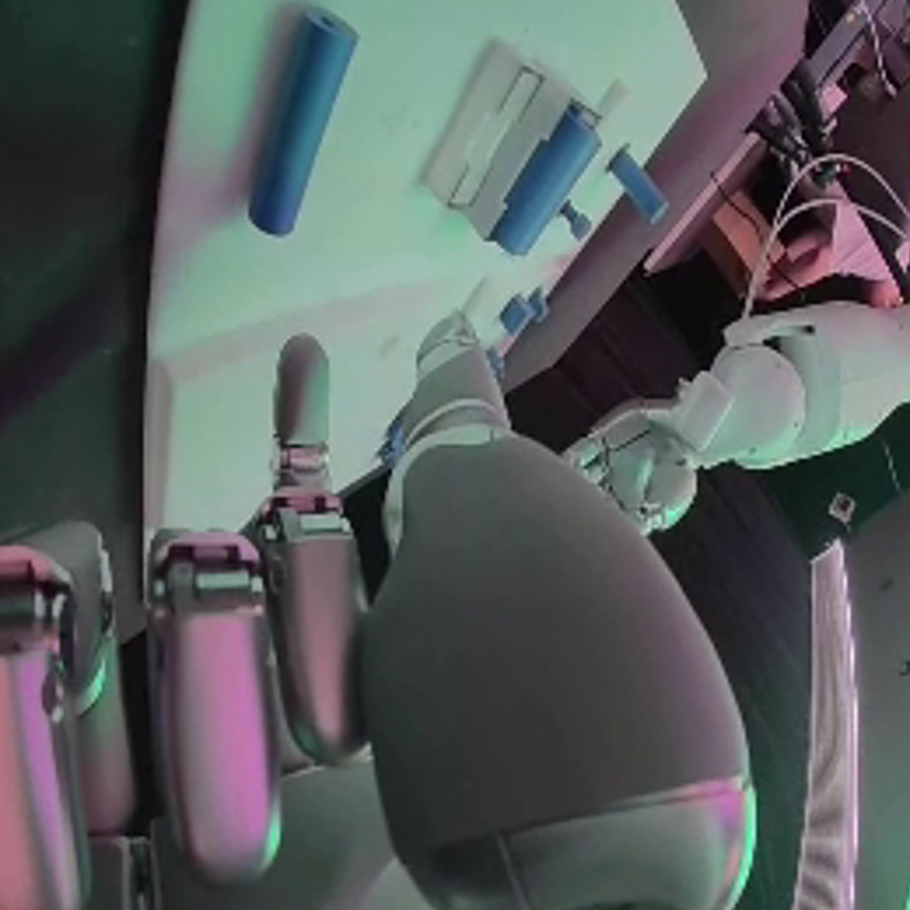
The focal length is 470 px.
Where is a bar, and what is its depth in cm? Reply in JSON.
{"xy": [302, 117], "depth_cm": 10.0}
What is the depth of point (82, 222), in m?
0.099
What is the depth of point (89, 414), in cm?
14.6
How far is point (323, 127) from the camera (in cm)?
10.4
